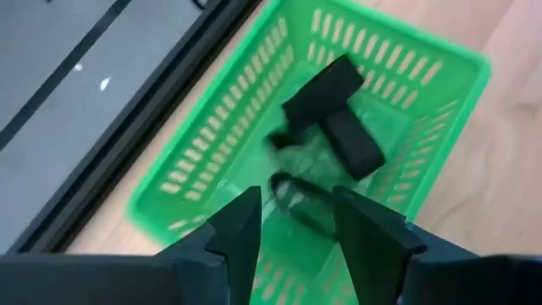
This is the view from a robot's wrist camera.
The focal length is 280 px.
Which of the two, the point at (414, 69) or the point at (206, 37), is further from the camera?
point at (206, 37)

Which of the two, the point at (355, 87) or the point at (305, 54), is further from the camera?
point at (305, 54)

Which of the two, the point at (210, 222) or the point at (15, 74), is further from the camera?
point at (15, 74)

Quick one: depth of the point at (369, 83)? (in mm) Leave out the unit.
174

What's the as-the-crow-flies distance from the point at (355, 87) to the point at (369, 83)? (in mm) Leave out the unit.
18

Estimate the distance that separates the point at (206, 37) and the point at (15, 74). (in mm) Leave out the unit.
1262

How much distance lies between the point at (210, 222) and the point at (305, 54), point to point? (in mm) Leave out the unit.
148

